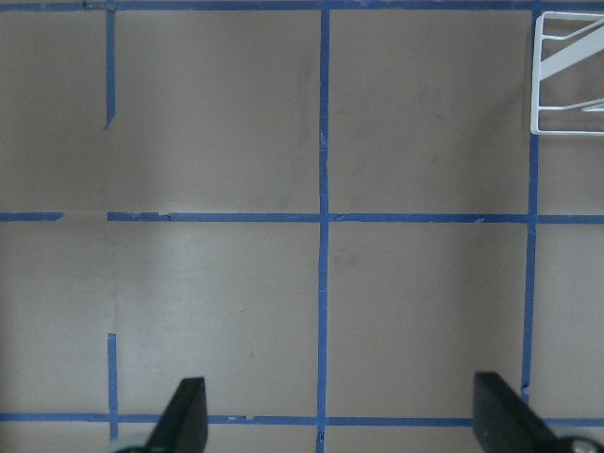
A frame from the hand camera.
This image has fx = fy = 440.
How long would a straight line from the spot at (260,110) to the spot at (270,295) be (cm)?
About 21.2 cm, straight-line.
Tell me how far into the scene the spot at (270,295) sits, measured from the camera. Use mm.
About 510 mm from the camera.
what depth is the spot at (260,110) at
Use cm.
About 49.8 cm.
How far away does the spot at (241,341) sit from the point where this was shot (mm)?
Maybe 513 mm.
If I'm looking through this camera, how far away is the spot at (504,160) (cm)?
The spot at (504,160) sits about 49.8 cm away.
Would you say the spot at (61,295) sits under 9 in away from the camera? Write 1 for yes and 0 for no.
0
